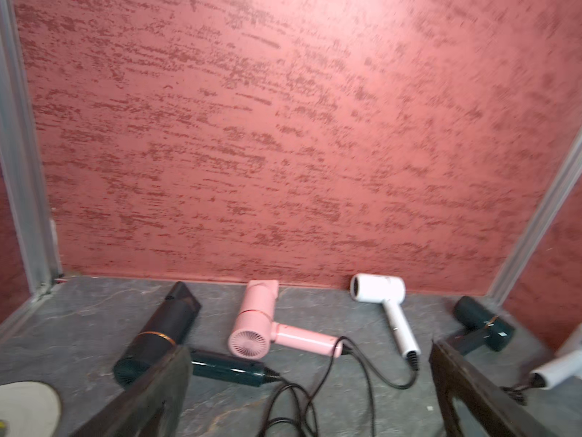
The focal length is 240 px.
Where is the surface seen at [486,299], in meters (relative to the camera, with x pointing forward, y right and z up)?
(0.729, 0.617, -0.241)

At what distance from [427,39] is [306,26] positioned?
235 millimetres

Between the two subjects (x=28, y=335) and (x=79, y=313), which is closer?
(x=28, y=335)

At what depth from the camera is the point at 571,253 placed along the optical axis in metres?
0.598

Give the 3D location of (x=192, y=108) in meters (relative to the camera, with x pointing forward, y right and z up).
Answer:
(0.456, -0.175, 0.185)

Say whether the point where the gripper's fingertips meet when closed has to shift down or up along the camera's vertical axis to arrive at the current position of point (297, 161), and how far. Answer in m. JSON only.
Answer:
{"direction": "up", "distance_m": 0.161}

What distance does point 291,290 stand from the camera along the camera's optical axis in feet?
1.982

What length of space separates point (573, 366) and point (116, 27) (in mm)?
1038

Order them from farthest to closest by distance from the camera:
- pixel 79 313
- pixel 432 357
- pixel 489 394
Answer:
pixel 79 313
pixel 432 357
pixel 489 394

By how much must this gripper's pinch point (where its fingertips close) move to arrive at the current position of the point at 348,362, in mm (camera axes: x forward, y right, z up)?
(360, 101, -203)

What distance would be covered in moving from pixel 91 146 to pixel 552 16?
926mm

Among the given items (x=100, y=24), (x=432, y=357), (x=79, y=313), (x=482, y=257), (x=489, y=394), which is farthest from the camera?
(x=482, y=257)

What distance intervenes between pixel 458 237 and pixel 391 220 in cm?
23.3

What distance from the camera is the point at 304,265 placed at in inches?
24.64

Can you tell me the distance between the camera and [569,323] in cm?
59.0

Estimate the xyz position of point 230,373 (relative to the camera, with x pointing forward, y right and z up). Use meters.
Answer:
(0.373, -0.089, -0.214)

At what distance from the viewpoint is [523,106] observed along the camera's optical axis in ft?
1.728

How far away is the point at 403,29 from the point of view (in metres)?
0.434

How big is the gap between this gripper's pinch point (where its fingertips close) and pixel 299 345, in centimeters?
38.1

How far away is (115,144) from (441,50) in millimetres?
636

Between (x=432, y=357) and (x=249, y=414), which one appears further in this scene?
(x=249, y=414)

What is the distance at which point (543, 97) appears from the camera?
527mm

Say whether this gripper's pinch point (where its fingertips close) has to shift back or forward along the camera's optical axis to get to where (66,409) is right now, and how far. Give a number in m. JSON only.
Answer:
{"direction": "forward", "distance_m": 0.236}

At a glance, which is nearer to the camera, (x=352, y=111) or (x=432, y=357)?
(x=432, y=357)

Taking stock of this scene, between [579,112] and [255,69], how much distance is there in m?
0.796

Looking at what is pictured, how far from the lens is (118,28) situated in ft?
1.315

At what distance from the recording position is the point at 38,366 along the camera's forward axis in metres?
0.370
